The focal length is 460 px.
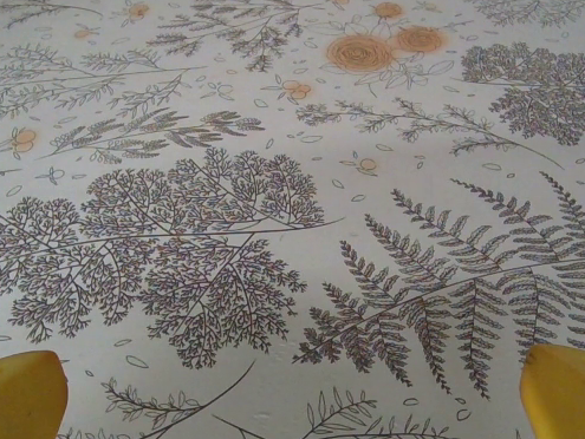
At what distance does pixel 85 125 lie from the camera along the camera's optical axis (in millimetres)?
239

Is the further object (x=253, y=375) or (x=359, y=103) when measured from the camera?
(x=359, y=103)

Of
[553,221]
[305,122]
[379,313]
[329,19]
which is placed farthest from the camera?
[329,19]

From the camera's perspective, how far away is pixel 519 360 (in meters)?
0.16

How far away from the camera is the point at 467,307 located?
176 millimetres

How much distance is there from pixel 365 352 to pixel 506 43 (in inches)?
8.81

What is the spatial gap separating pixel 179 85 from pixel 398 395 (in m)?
0.20

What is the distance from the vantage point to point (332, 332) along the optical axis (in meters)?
0.17

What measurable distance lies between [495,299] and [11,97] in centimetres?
26.7

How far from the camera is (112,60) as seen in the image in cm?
27.4

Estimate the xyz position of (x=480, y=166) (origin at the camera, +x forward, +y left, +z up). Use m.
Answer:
(0.220, -0.090, 0.025)

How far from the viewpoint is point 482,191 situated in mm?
210

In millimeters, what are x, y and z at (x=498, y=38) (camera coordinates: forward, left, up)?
(286, -130, 115)

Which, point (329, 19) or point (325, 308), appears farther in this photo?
point (329, 19)

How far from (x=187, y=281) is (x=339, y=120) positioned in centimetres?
11.5

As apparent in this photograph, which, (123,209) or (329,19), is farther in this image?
(329,19)

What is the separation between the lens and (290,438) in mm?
150

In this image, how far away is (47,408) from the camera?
0.09m

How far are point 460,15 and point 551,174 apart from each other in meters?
0.14

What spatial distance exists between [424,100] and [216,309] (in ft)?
0.52

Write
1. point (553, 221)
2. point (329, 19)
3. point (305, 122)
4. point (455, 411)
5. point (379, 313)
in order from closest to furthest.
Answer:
point (455, 411)
point (379, 313)
point (553, 221)
point (305, 122)
point (329, 19)

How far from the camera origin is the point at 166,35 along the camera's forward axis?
0.29m

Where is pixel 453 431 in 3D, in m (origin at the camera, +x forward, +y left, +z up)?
(0.151, -0.051, -0.068)
